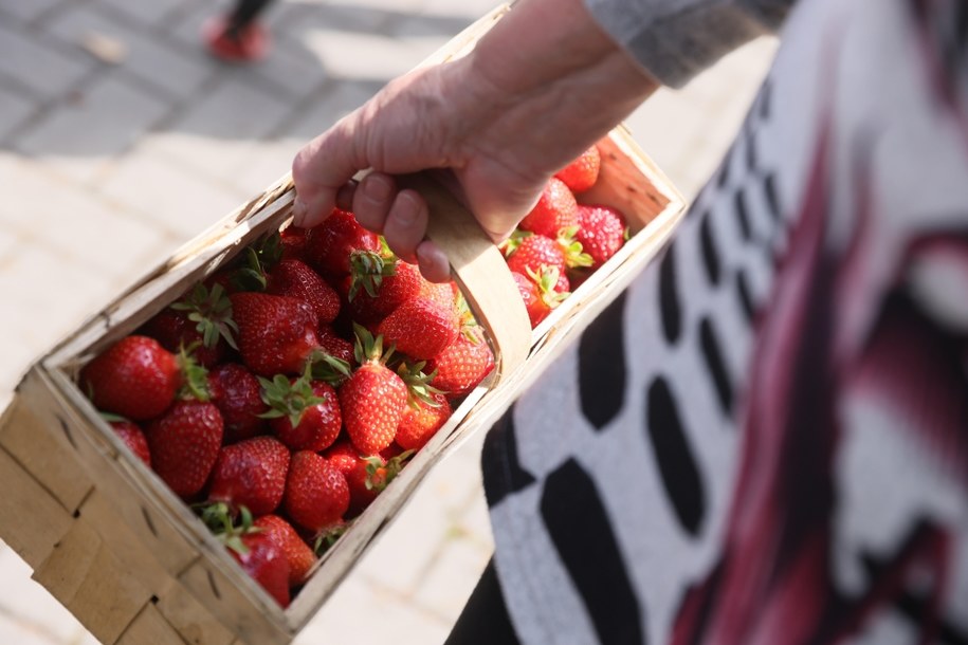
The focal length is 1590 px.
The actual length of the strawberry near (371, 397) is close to 61 mm.
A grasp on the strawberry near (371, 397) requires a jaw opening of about 33 mm.
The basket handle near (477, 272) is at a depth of 734 mm.
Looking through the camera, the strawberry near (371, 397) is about 771 mm away.
